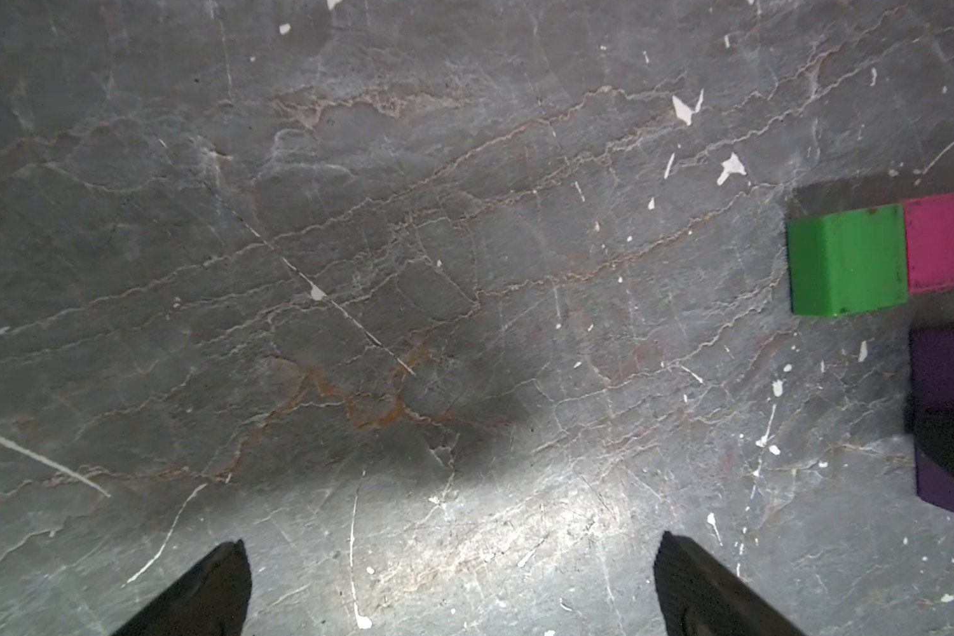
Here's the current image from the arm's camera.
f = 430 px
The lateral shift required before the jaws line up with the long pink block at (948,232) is 0.161 m to the right.
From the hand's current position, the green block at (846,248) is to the right.
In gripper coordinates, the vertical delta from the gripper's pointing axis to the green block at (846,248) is 0.049 m up.
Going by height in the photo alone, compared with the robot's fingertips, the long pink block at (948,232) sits higher.
